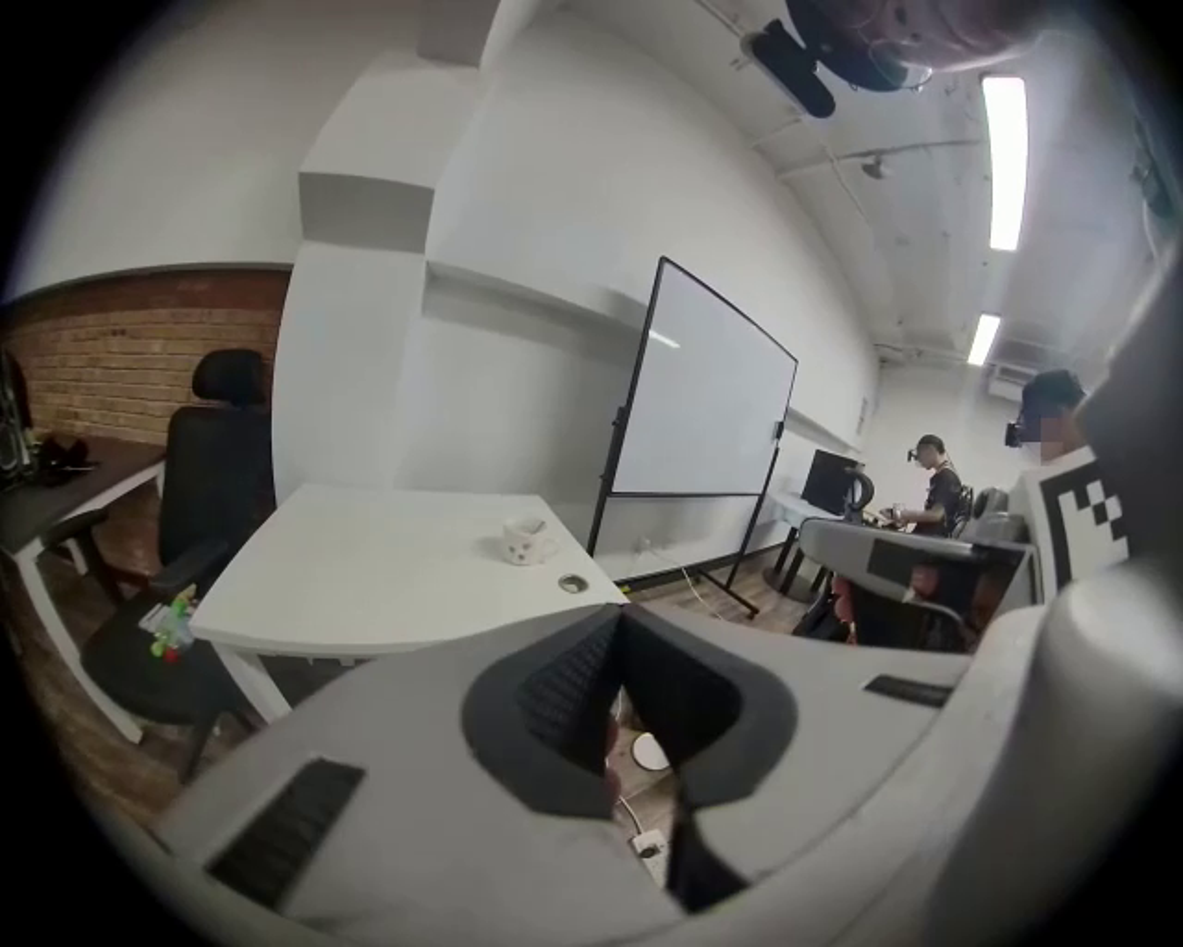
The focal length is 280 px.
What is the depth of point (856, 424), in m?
3.115
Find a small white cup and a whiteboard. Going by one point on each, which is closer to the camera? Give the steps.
Small white cup: pixel (527, 544), depth ≈ 57.8 cm
Whiteboard: pixel (712, 383), depth ≈ 113.1 cm
Comparison: 57.8 < 113.1
Answer: small white cup
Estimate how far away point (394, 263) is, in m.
0.576
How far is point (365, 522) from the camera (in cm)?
55.0
